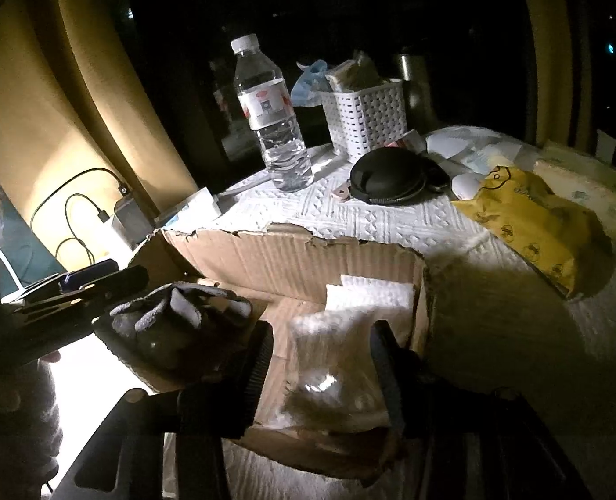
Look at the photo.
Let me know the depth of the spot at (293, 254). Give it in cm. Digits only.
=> 20.0
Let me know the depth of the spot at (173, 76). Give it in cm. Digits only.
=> 32.6
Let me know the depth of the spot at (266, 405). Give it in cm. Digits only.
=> 17.4
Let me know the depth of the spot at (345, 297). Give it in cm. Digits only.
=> 18.4
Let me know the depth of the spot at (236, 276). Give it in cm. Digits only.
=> 25.2
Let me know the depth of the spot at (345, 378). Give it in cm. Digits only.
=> 12.8
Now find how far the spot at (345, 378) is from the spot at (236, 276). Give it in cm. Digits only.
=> 15.8
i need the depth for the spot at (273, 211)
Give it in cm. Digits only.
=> 35.4
